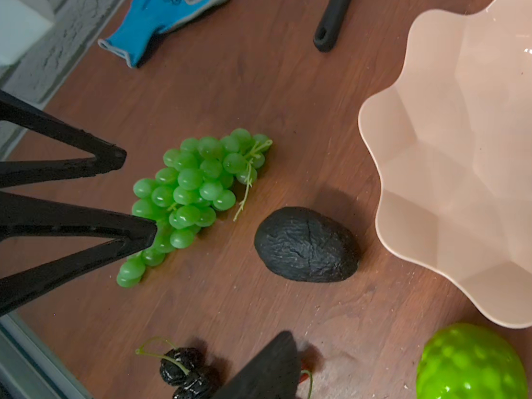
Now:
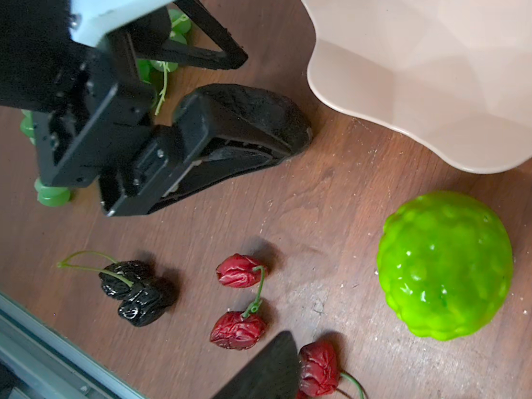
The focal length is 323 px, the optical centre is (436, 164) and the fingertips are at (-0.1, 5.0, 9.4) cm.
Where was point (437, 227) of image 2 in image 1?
[470, 367]
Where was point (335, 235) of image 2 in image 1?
[372, 345]
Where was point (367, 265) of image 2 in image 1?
[398, 378]
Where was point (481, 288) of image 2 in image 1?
out of view
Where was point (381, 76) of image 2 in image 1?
[428, 220]
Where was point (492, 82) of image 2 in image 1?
[515, 232]
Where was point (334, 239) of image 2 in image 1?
[371, 349]
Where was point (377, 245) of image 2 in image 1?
[411, 365]
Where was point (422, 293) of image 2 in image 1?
out of view
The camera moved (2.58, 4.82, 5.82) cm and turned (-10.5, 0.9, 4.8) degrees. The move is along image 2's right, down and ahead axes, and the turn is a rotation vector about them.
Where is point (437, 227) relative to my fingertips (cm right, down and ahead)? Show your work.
In image 1: (470, 367)
Lens distortion: small, but non-square pixels can throw off triangulation
Estimated depth ≈ 15.8 cm
Right of the camera ≈ 0.0 cm
Down from the camera ≈ 2.9 cm
From the fingertips = (right, down, depth) - fingertips = (0.0, 2.9, 15.8) - (-0.1, 5.0, 9.4) = (0.1, -2.1, 6.4) cm
Would closing now pinch that exact spot? no
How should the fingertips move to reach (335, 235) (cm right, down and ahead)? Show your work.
In image 1: (372, 345)
Lens distortion: small
Corrected for the turn = (372, 345) rotated by (10.5, -0.9, -4.8) degrees = (384, 279)
Disparity in x = 384 - 335 = 49 px
Pixels from centre = 384 - 436 = -52 px
Depth = (focal length * move right - pixels from centre * move ahead) / disparity = (323 * 2.58 - (-52) * 5.82) / 49 = (833.34 - (-302.64)) / 49 = 1135.98 / 49 = 23.2 cm
Right of the camera ≈ -7.3 cm
Down from the camera ≈ 4.8 cm
From the fingertips = (right, down, depth) - fingertips = (-7.3, 4.8, 23.2) - (-0.1, 5.0, 9.4) = (-7.2, -0.2, 13.8) cm
Would closing now pinch that exact spot? no
